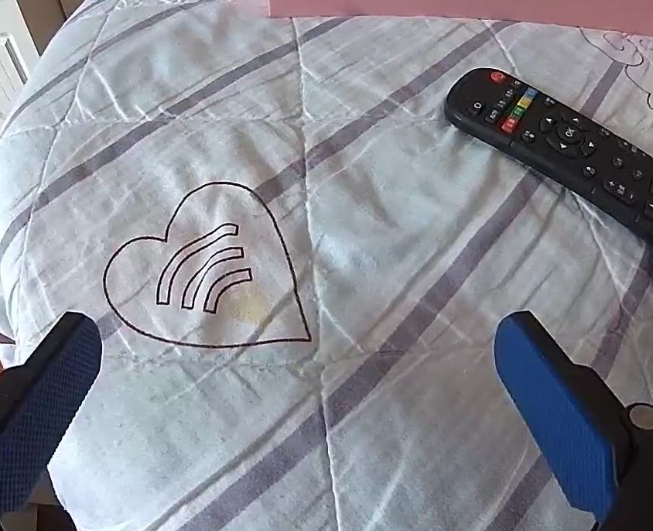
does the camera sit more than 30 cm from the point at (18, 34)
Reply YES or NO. YES
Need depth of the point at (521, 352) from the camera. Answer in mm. 103 mm
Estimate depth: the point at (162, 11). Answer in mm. 224 mm
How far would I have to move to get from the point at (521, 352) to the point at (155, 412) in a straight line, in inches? 3.9 in
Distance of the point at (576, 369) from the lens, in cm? 8.8 cm
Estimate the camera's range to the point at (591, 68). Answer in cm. 21.8 cm
